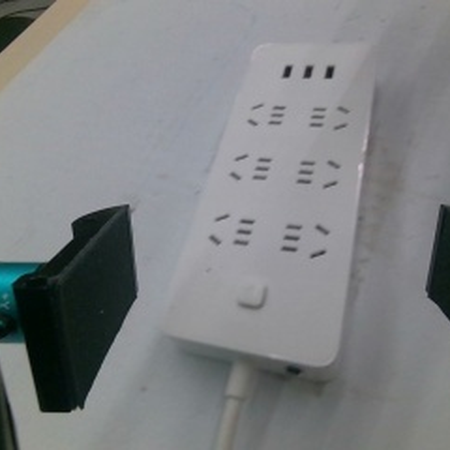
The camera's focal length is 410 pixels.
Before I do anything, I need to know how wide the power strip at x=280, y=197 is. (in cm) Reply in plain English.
8.8 cm or so.
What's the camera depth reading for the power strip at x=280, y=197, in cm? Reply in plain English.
About 22.2 cm.
